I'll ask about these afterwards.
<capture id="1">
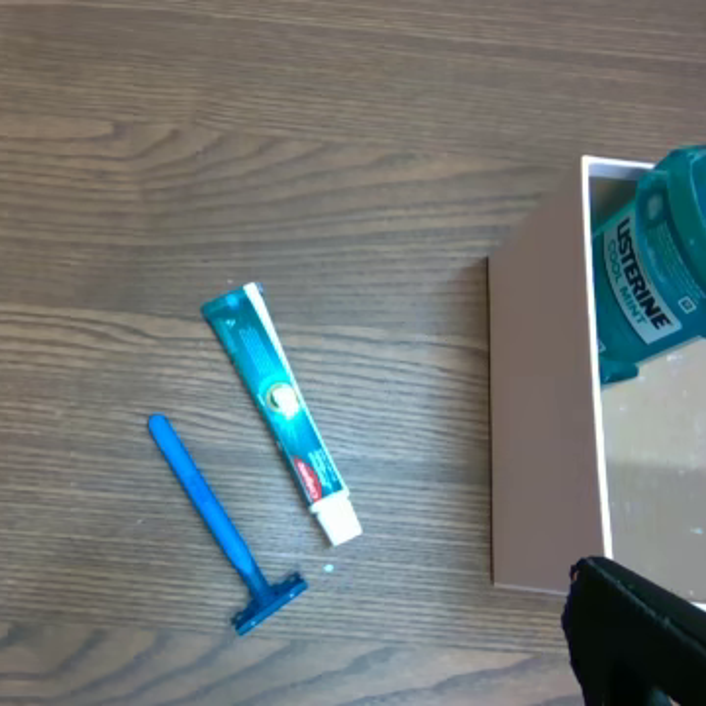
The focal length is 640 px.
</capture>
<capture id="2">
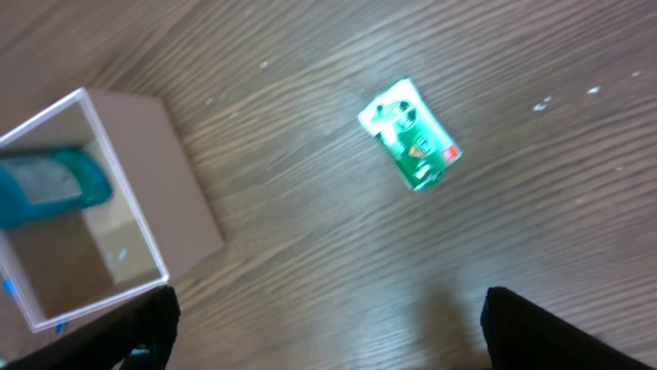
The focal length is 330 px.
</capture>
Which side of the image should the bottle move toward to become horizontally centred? Right.
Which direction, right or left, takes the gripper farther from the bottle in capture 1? Left.
